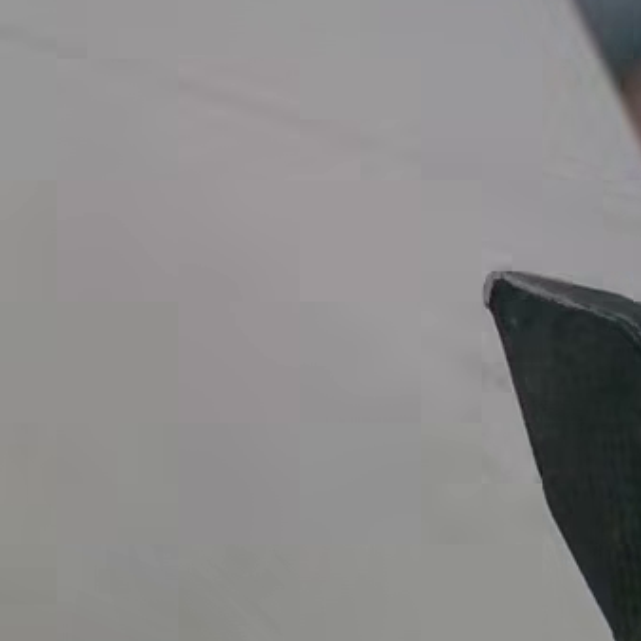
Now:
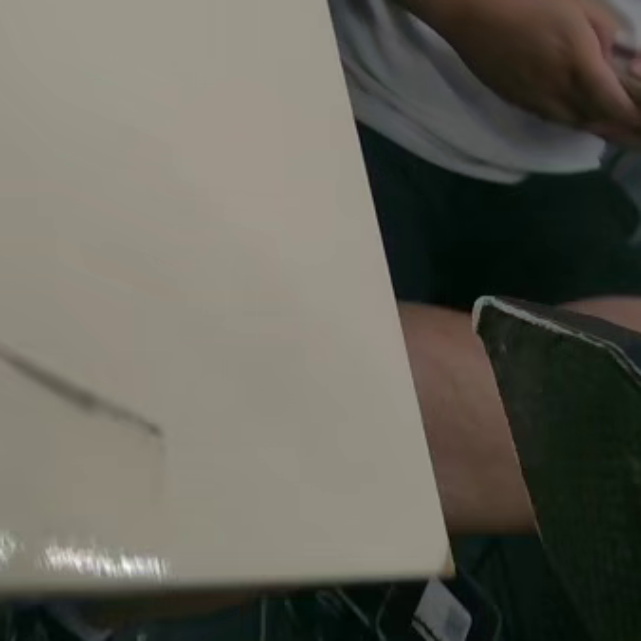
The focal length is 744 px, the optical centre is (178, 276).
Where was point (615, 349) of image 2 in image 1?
on the gripper
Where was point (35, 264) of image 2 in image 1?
out of view
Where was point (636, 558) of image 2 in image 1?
on the gripper
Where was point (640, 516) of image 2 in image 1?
on the gripper
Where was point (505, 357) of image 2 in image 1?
on the gripper
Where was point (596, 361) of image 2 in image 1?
on the gripper
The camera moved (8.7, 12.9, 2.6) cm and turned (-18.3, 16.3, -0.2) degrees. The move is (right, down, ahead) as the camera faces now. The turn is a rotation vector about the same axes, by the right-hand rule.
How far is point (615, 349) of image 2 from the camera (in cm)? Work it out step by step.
Match in image 1: it moves with the camera, so can't triangulate
Estimated depth ≈ 7.3 cm
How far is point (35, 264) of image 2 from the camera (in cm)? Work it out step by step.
Match in image 1: out of view, so can't triangulate
Estimated depth ≈ 16.3 cm
